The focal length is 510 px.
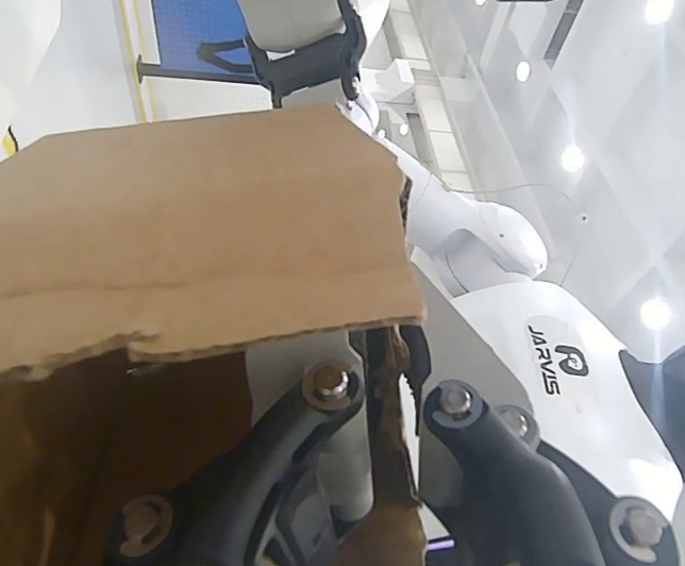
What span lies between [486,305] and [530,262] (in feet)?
0.436

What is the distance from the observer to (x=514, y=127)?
19.415ft

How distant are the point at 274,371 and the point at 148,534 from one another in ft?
0.119

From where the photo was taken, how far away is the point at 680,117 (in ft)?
13.290

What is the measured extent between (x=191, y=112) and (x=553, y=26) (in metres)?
4.005

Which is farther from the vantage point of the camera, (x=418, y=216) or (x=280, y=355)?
(x=418, y=216)

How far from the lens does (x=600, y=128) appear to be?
4799 mm

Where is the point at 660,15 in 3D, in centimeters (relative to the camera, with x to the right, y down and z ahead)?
(278.8, -236.3, 408.3)

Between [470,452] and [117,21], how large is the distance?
10.954 ft

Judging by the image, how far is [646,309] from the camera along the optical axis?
437.1cm

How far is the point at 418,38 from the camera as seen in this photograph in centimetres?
700.4

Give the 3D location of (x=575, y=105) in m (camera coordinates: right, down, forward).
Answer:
(2.432, -1.852, 5.028)

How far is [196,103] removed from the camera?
3635 millimetres

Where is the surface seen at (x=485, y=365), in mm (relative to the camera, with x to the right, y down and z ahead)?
(29, 17, 100)

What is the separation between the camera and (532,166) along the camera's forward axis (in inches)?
223.99

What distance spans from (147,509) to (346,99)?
0.556 feet

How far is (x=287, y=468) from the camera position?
0.268ft

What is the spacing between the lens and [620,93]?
14.952 ft

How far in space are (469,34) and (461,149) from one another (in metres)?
1.603
